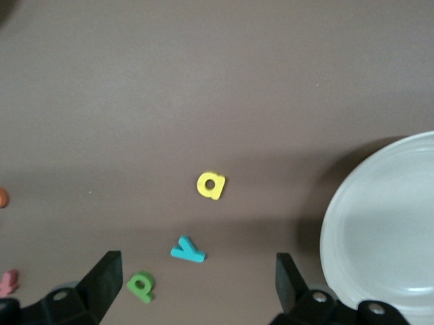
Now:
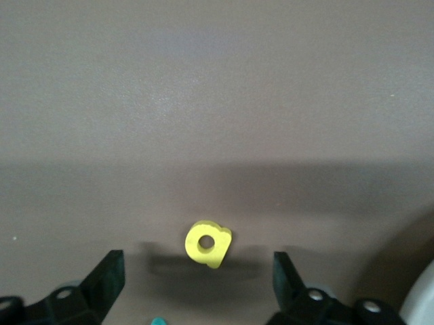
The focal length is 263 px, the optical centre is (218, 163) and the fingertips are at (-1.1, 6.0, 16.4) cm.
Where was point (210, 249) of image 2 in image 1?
[212, 188]
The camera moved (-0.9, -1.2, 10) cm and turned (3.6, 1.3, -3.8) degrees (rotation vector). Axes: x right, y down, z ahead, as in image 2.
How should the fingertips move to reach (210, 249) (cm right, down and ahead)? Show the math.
Match in image 1: (212, 188)
Lens distortion: small
Without the rotation = (212, 188) rotated by (-3.6, -1.3, 3.8) degrees = (204, 204)
Parallax in y = 204 − 249 = -45 px
Pixels from centre = 204 − 163 = 41 px
Depth = (focal length × move down − pixels from centre × move ahead) ÷ parallax = (263 × (-1.2) − 41 × 10) ÷ (-45) = (-315.6 − 410) ÷ (-45) = -725.6 ÷ (-45) = 16.1 cm
Right of the camera = (x − centre x) × depth ÷ focal length = (210 − 218) × 16.1 ÷ 263 = -0.5 cm
Down from the camera = (y − centre y) × depth ÷ focal length = (249 − 163) × 16.1 ÷ 263 = 5.3 cm
Offset = (right, down, depth) − fingertips = (-0.5, 5.3, 16.1) − (-1.1, 6.0, 16.4) = (0.6, -0.7, -0.3) cm
Between the fingers? yes
